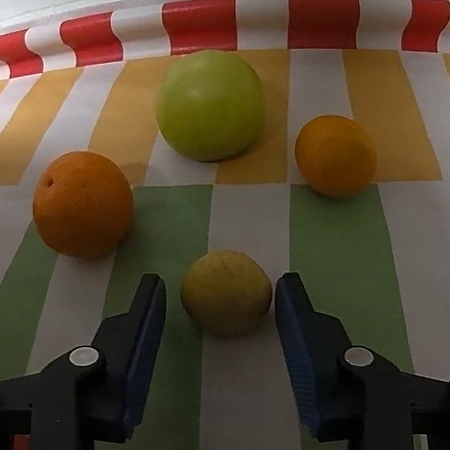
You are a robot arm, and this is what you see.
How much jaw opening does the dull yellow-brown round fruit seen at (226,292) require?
1.1 in.

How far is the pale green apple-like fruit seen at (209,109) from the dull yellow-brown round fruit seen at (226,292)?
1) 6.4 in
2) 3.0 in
2)

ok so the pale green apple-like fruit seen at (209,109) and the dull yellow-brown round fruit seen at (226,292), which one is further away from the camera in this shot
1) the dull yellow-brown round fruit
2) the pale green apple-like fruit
2)

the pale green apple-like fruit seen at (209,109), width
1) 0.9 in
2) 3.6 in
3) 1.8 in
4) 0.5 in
3)

